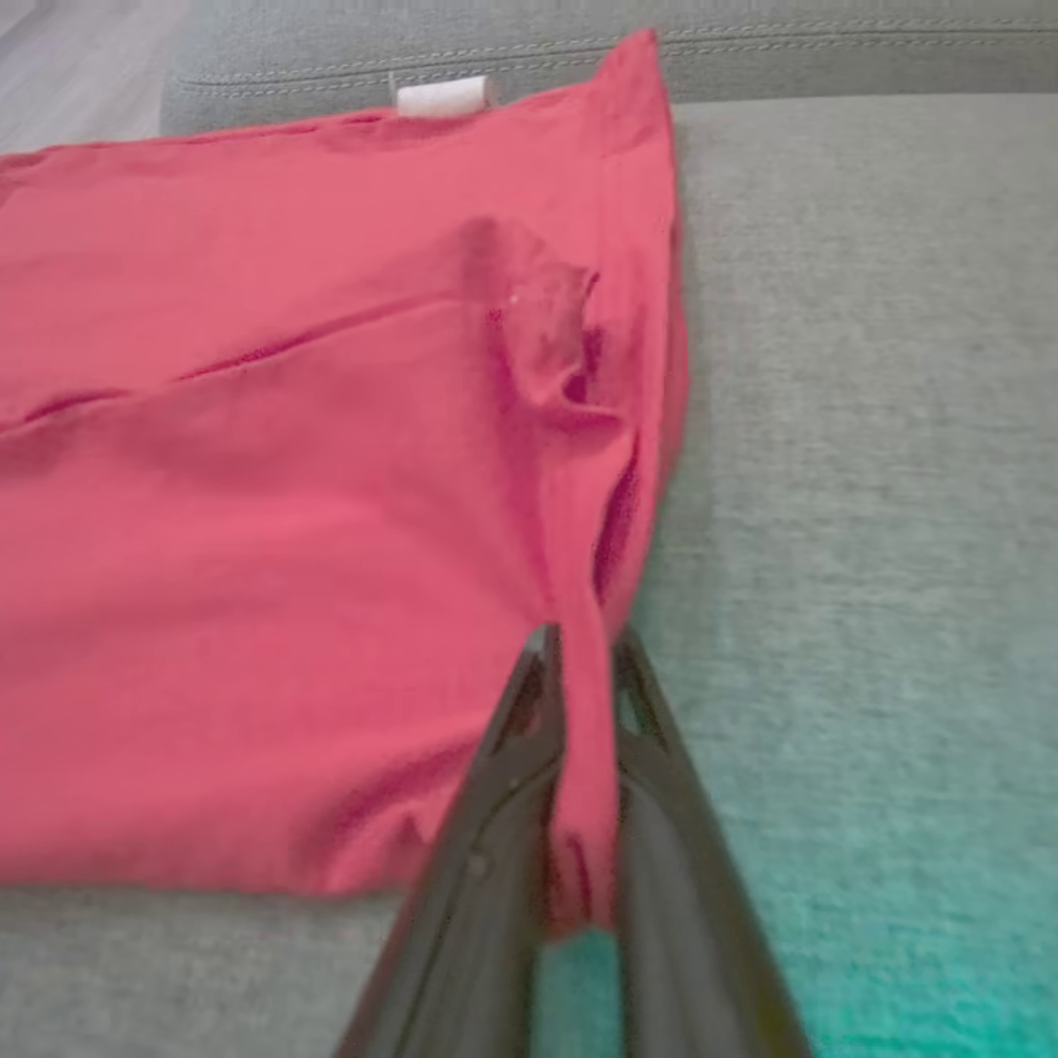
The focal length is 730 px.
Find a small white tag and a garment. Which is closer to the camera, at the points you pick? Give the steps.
Small white tag: pixel (456, 97), depth: about 20.5 cm
Garment: pixel (213, 398), depth: about 12.5 cm
Compare the depths: 12.5 < 20.5
Closer: garment
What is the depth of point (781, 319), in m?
0.14
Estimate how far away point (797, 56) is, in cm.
31.9
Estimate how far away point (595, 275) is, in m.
0.14
